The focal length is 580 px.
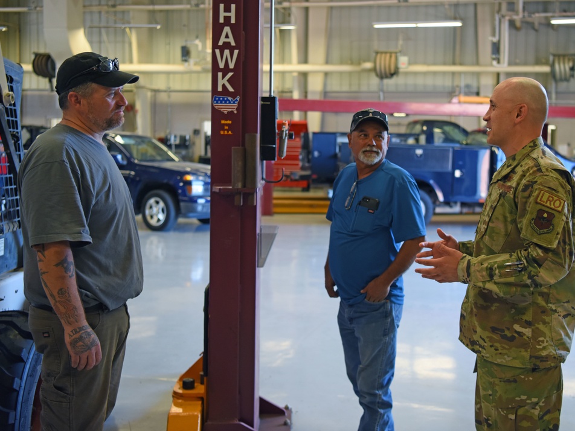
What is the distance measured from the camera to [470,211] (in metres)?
11.0

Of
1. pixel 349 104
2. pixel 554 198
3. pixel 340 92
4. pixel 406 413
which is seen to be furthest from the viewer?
pixel 340 92

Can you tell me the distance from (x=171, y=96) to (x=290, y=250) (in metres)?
13.3

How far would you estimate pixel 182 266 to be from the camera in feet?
23.4

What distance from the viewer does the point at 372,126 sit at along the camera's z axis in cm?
281

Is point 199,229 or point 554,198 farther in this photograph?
point 199,229

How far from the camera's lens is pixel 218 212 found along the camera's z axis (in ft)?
8.64

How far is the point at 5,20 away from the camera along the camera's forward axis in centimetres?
1983

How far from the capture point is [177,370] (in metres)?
3.93

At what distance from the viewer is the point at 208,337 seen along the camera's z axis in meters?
2.74

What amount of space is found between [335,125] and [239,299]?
16.9 metres

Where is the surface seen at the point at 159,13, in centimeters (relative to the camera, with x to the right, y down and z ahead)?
(-426, -670, 1927)

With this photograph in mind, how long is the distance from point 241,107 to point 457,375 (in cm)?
242

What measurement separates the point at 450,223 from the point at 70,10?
28.3 feet

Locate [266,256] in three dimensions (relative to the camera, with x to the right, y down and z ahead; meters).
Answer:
(-0.10, 0.19, 2.75)

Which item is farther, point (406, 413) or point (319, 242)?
point (319, 242)

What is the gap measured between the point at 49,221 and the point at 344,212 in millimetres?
1435

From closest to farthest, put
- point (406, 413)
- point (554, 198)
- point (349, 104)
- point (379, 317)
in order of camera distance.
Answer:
point (554, 198)
point (379, 317)
point (406, 413)
point (349, 104)

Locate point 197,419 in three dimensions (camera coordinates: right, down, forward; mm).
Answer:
(-412, 940, 2670)

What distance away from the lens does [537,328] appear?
1.97 meters

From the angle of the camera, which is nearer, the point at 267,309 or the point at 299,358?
the point at 299,358

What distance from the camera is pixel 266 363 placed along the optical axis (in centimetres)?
406

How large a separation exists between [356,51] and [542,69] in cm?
572
